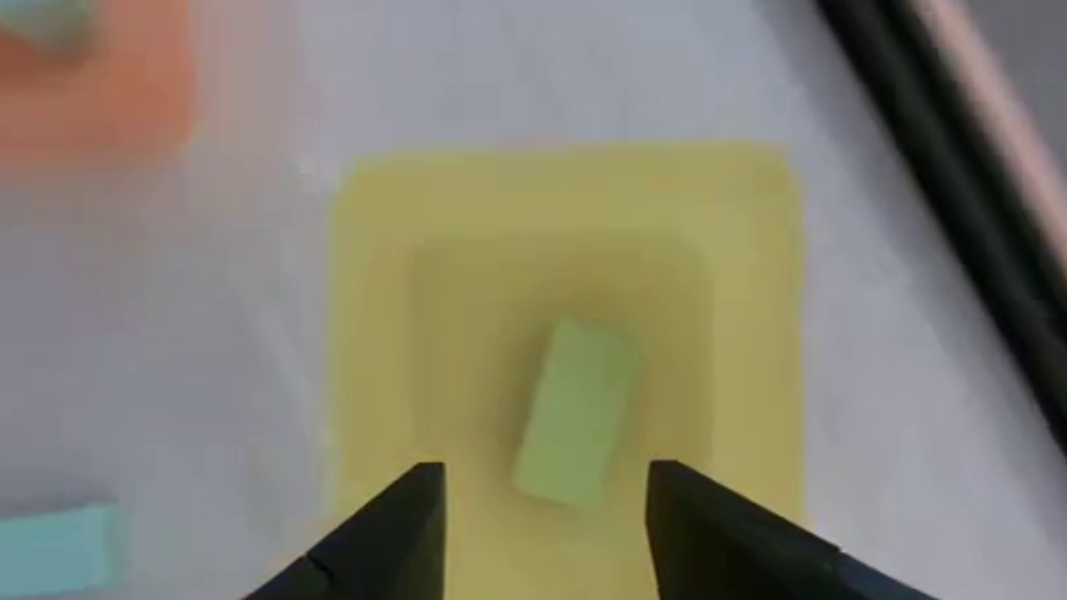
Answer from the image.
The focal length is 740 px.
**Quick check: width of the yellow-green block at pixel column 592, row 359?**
32 millimetres

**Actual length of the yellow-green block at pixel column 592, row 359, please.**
61 millimetres

